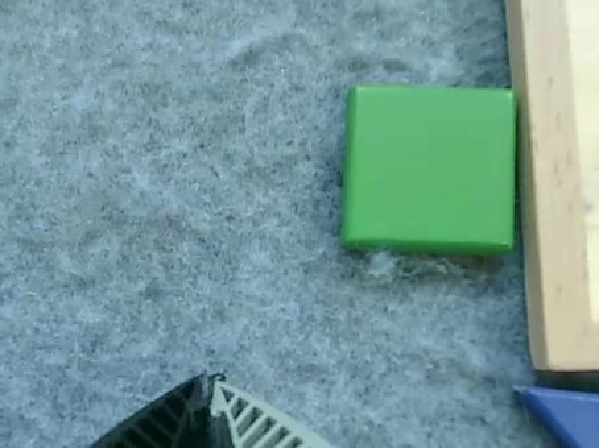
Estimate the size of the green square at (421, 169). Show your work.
Real size ≈ 3.4 cm
Edge pixels: (345, 167), (514, 172)
Apparent size = √((514 - 345)² + (172 - 167)²) = 169 px
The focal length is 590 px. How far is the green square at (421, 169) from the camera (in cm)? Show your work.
Depth = focal length · real size / apparent size = 590 · 3.4 / 169 = 11.9 cm
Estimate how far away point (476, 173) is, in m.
0.123
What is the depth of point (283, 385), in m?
0.130
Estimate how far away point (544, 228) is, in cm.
12.2
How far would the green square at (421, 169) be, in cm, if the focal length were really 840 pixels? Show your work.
Depth = focal length · real size / apparent size = 840 · 3.4 / 169 = 16.9 cm
